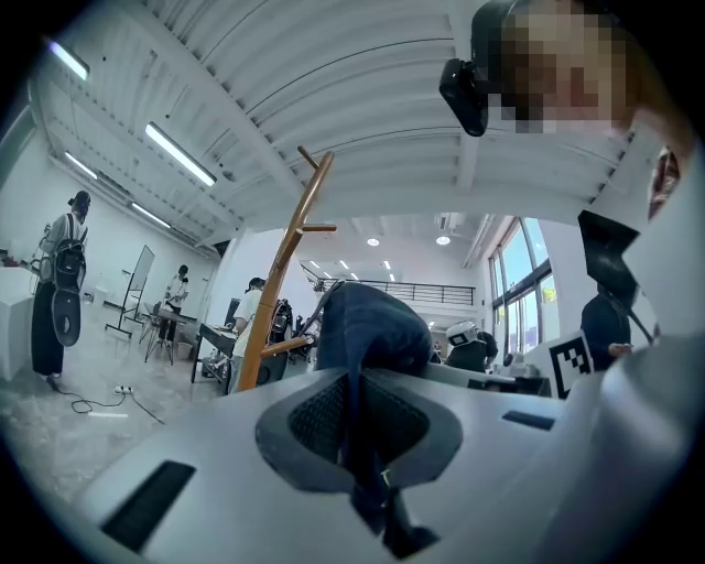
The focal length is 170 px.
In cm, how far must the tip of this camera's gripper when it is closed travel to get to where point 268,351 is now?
24.3

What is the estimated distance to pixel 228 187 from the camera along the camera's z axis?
2.181 metres

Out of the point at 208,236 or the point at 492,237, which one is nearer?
the point at 208,236

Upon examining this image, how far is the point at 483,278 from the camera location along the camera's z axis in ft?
17.668

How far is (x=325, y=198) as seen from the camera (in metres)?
2.196

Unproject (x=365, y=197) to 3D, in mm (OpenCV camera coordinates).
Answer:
(169, -1080, 1960)

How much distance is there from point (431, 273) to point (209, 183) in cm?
739.6

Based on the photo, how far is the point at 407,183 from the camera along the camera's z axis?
173.7 cm

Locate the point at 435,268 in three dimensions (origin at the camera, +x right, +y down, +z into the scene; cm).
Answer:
(359.6, -63.8, 667.1)

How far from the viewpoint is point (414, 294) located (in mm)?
6861

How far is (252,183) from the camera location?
81.88 inches

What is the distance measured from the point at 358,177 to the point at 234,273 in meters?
2.718

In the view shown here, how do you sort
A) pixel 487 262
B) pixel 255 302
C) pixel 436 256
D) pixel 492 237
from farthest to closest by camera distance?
pixel 436 256 → pixel 487 262 → pixel 492 237 → pixel 255 302

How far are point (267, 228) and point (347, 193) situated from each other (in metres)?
1.670

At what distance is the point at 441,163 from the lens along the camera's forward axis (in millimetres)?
1383

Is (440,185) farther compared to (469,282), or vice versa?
(469,282)

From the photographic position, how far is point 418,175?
1604 millimetres

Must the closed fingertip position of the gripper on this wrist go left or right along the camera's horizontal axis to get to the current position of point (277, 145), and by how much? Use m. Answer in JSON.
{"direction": "left", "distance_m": 0.857}

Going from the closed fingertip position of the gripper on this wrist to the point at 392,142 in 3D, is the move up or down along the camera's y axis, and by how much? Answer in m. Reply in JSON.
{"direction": "up", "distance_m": 1.427}

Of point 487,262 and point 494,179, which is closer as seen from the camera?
point 494,179

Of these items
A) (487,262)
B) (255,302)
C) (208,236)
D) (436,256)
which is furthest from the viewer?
(436,256)

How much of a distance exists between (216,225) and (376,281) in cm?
623.5

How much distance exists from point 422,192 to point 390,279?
5731 millimetres

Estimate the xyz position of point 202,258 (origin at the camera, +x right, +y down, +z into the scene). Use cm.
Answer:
(-502.2, -83.4, 445.1)

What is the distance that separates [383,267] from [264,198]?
5802 mm

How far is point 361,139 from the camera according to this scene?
1343 millimetres

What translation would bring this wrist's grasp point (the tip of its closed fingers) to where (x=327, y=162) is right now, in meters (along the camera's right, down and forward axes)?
(-0.081, -0.420, 0.327)
